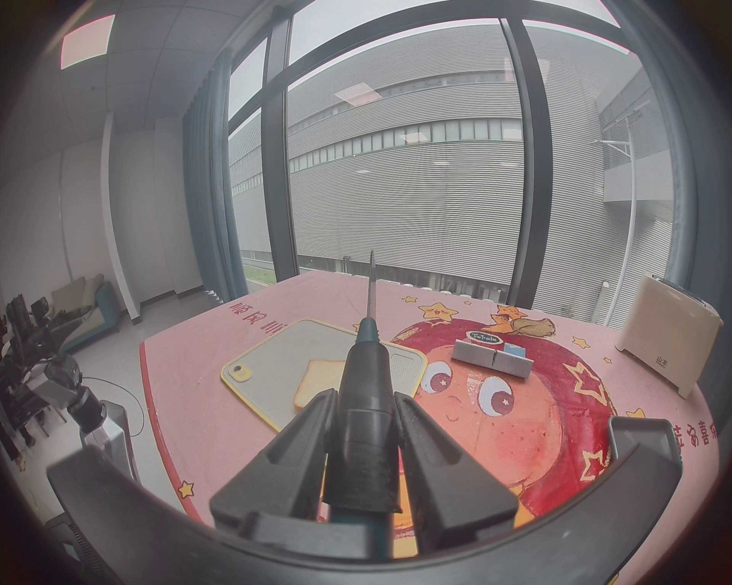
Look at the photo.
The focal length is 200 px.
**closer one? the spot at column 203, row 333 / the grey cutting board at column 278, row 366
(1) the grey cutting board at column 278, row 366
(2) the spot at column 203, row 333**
(1)

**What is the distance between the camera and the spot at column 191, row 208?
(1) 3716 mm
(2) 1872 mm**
(2)

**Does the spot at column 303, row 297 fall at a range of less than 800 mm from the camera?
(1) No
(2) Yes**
(2)

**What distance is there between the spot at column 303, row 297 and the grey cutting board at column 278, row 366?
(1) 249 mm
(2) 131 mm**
(1)

